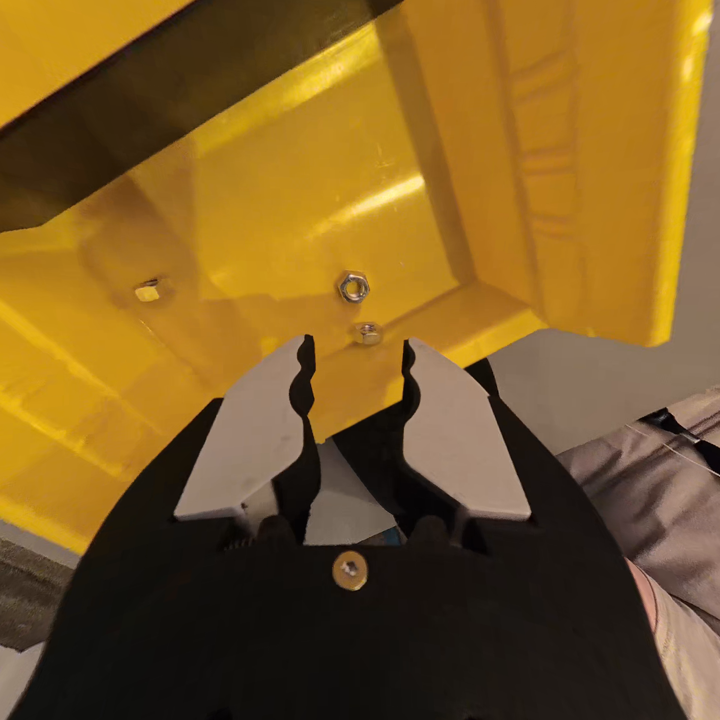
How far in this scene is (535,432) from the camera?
0.281 m

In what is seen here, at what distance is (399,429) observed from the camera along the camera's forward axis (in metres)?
0.221

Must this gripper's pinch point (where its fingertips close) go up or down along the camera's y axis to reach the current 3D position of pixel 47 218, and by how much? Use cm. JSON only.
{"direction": "up", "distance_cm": 5.2}

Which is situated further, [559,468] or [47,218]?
[47,218]

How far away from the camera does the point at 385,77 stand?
13.5 cm

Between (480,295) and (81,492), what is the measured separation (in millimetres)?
203

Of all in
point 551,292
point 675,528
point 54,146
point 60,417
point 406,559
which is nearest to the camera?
point 406,559

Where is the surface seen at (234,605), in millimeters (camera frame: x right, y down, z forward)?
(-19, 37, 46)

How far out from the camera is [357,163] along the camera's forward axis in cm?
14.9

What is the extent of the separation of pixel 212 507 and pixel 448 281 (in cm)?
17.1

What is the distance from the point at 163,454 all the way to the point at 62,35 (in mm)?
161

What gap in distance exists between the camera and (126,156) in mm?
119

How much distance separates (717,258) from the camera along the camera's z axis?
221mm

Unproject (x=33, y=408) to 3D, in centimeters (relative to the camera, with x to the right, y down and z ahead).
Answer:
(-11.3, 1.7, 10.4)

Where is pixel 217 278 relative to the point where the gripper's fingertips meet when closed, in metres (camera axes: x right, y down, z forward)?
(-0.076, -0.035, 0.018)

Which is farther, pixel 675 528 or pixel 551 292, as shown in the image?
pixel 675 528

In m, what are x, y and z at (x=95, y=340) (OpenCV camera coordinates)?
(-0.119, -0.009, 0.136)

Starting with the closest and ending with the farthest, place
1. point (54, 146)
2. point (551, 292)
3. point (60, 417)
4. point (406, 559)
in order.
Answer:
point (406, 559)
point (54, 146)
point (60, 417)
point (551, 292)

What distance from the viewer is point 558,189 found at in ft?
0.350

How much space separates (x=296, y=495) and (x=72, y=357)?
120 mm

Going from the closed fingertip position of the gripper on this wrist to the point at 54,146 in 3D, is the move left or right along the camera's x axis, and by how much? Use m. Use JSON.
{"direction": "left", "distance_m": 0.084}

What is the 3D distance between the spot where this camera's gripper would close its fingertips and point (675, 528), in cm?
40.5

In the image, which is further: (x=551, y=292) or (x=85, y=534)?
(x=551, y=292)

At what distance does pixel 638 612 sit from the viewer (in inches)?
1.90

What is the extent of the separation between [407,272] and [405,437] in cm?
12.5

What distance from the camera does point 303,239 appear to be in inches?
6.31

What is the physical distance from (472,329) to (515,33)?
109mm
